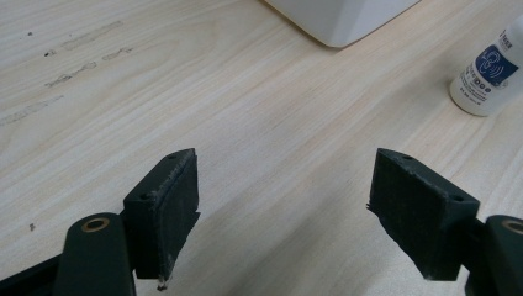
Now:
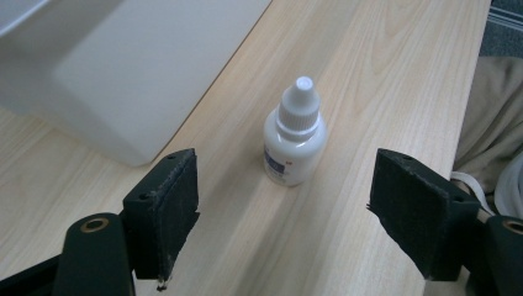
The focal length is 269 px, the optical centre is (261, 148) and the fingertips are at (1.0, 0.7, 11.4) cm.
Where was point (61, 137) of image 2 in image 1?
[254, 5]
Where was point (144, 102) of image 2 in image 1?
out of view
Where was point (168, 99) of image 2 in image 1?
out of view
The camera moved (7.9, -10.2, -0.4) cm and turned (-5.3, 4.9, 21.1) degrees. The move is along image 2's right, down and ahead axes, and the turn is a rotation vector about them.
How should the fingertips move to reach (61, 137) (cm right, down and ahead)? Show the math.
In image 1: (254, 5)
Lens distortion: small
Without the rotation = (254, 5) rotated by (5.3, -4.9, -21.1) degrees = (171, -13)
Disparity in y = -13 - 137 = -150 px
Pixels from centre = -13 - 148 = -161 px
Depth = (focal length · move down - pixels from centre · move ahead) / disparity = (269 · (-10.2) - (-161) · (-0.4)) / (-150) = (-2743.8 - 64.4) / (-150) = -2808.2 / (-150) = 18.7 cm
Right of the camera ≈ -14.1 cm
Down from the camera ≈ -0.8 cm
From the fingertips = (right, down, depth) - fingertips = (-14.1, -0.8, 18.7) - (1.0, 0.7, 11.4) = (-15.1, -1.5, 7.3) cm
Between the fingers? no
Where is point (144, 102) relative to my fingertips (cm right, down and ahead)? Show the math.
In image 1: out of view, so can't triangulate
Depth ≈ 13.7 cm
Right of the camera = (x - centre x) · depth / focal length = (144 - 261) · 13.7 / 269 = -6.0 cm
Down from the camera = (y - centre y) · depth / focal length = (102 - 148) · 13.7 / 269 = -2.3 cm
From the fingertips = (right, down, depth) - fingertips = (-6.0, -2.3, 13.7) - (1.0, 0.7, 11.4) = (-7.0, -3.0, 2.3) cm
Between the fingers? no
